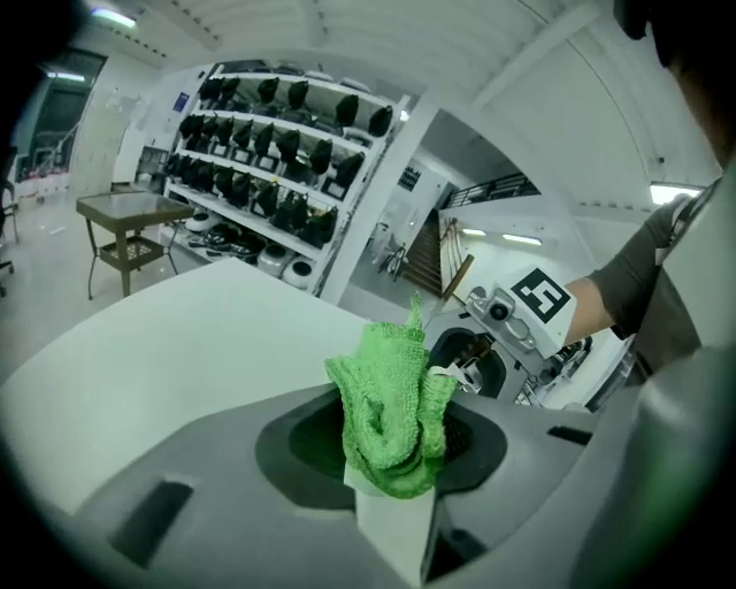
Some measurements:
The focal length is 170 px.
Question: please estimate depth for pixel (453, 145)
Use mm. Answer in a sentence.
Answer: The estimated depth of pixel (453, 145) from the camera is 5244 millimeters.

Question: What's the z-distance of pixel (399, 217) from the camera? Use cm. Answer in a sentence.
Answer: The depth of pixel (399, 217) is 633.4 centimeters.

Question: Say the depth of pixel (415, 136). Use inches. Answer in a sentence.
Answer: Pixel (415, 136) has a depth from the camera of 53.6 inches.

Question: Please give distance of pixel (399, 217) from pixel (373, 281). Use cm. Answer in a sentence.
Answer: The actual distance between pixel (399, 217) and pixel (373, 281) is close to 472.6 centimeters.

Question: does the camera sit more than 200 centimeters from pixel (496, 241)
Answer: Yes.

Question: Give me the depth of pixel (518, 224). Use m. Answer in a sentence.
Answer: The depth of pixel (518, 224) is 3.366 meters.

